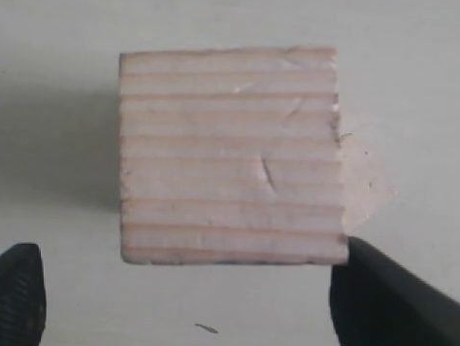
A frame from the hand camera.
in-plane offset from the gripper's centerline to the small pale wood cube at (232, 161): Right: 0.9 centimeters, then up: 3.5 centimeters
